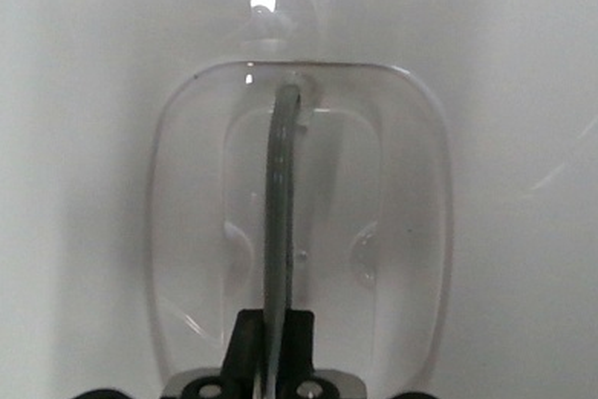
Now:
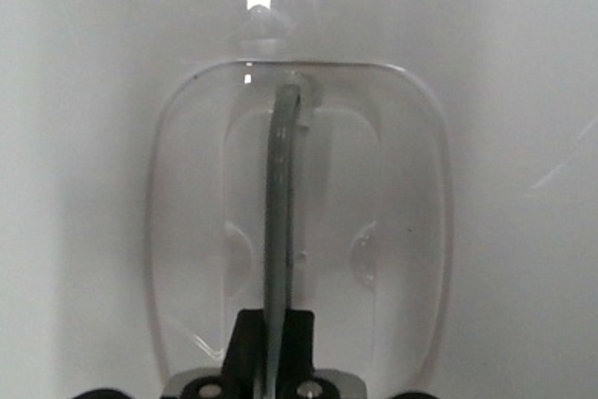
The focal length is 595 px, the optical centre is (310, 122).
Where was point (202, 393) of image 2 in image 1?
on the gripper
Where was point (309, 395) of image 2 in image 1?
on the gripper
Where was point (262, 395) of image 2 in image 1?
on the gripper
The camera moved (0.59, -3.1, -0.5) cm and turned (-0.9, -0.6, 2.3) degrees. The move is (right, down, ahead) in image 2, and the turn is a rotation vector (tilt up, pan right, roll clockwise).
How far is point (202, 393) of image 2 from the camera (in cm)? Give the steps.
Match in image 1: it moves with the camera, so can't triangulate
Estimated depth ≈ 11.6 cm
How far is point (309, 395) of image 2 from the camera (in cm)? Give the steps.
Match in image 1: it moves with the camera, so can't triangulate
Estimated depth ≈ 11.6 cm
